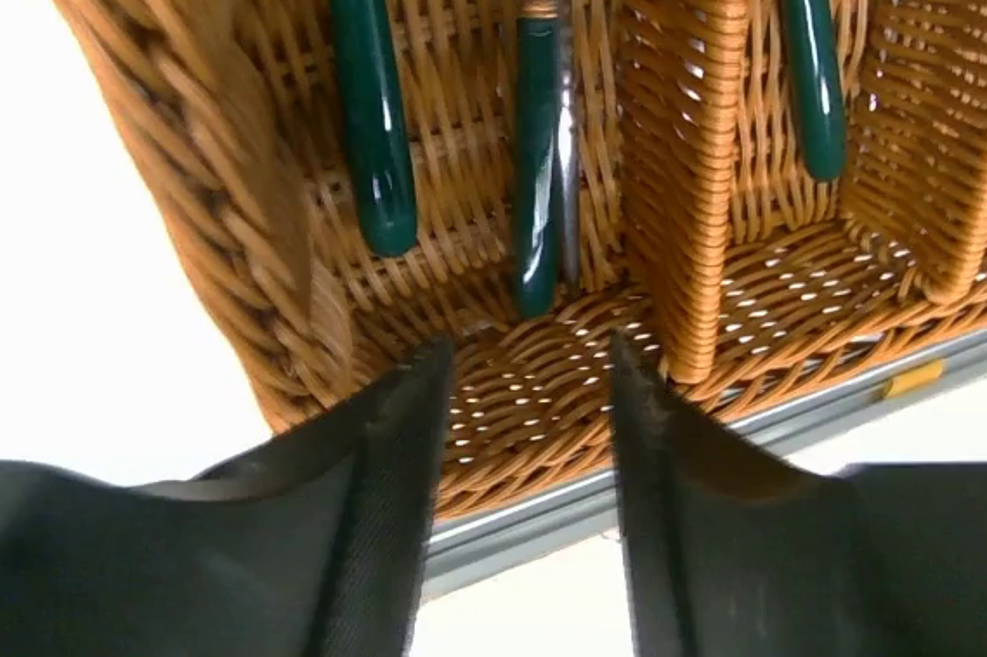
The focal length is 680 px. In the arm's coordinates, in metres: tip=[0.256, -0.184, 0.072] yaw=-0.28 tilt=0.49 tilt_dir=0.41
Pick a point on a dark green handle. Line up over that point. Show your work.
Dark green handle: pixel (377, 155)
Going straight down, the gripper lands at: (461, 229)
Gap right in the image ≈ -0.021 m
Gap up in the image ≈ 0.031 m
Image right, in the arm's axes = (cos(yaw), sin(yaw)) = (cos(-0.28), sin(-0.28)) = (0.961, -0.276)
Image up, in the arm's axes = (-sin(yaw), cos(yaw)) = (0.276, 0.961)
Move = gap right × image right + gap up × image up = -0.021 × (0.961, -0.276) + 0.031 × (0.276, 0.961) = (-0.012, 0.036) m
New position = tip + move = (0.256, -0.184) + (-0.012, 0.036) = (0.244, -0.148) m
Distance to move = √((-0.012)² + 0.036²) = 0.038 m
Lined up before the move (within 0.02 m)? 0.038 ≥ 0.02, so no
